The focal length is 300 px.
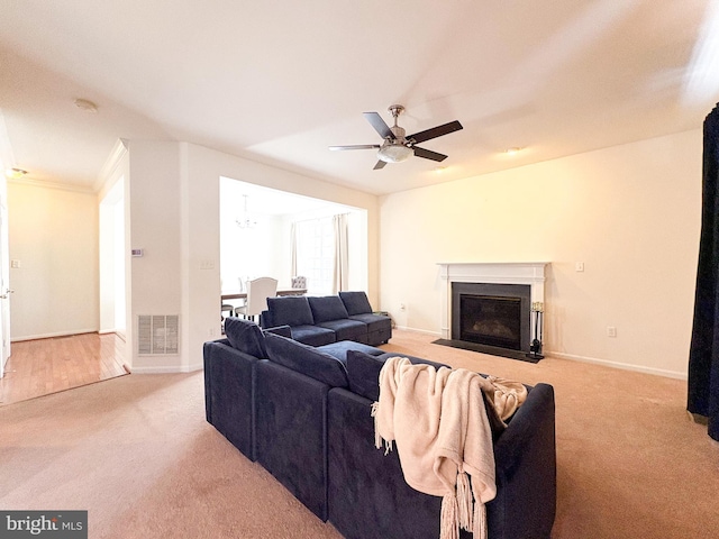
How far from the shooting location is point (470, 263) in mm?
5066

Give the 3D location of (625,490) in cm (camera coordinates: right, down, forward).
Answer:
(157, 130, 178)

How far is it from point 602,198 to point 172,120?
529cm

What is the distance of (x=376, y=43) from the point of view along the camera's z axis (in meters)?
2.07

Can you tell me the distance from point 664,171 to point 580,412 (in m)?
3.06

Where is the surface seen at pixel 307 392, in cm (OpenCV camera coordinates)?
(-28, 65, 159)

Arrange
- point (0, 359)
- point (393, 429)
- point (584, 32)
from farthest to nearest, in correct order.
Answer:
point (0, 359) > point (584, 32) > point (393, 429)

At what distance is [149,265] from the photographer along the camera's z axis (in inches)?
148

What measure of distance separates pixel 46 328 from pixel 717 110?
915 centimetres

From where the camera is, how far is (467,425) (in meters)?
1.00

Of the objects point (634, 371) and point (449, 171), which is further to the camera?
point (449, 171)

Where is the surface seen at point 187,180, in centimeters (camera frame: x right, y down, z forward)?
(-218, -113, 382)

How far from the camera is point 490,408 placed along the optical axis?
1.10 m

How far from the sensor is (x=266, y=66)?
7.59 feet

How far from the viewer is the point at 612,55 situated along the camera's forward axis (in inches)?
85.8

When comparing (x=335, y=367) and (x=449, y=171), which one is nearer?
(x=335, y=367)

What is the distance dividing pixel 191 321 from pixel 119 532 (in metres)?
2.61

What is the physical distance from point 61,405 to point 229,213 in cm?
591

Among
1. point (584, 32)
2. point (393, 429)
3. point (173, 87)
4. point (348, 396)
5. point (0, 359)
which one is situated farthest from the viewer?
point (0, 359)

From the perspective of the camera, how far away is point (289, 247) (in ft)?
29.2

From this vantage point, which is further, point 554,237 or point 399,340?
point 399,340

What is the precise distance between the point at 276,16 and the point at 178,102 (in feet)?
5.09

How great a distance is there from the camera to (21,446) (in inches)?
86.5
